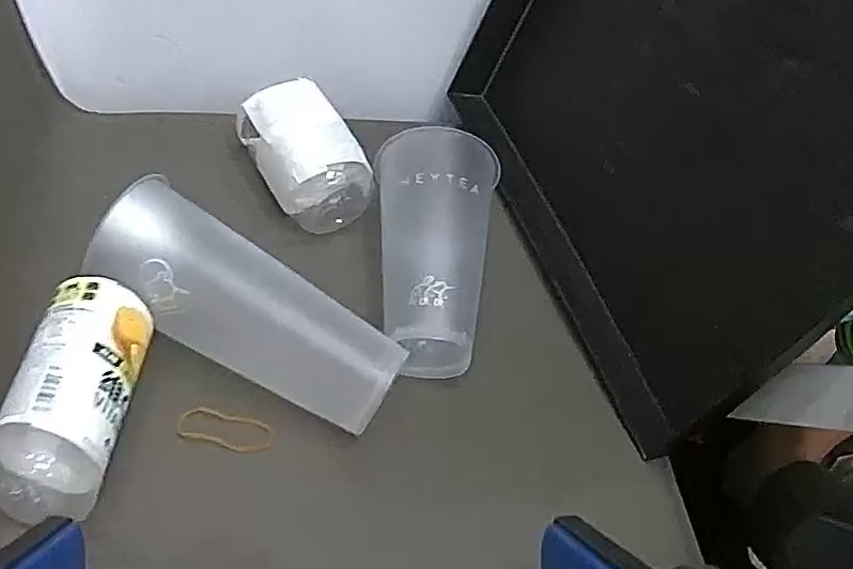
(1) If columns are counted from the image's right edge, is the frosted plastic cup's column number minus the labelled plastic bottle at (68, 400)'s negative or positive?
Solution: negative
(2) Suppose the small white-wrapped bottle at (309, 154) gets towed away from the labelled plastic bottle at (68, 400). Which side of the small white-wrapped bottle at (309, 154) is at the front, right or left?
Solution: right
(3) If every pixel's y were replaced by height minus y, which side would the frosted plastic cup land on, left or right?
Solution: left
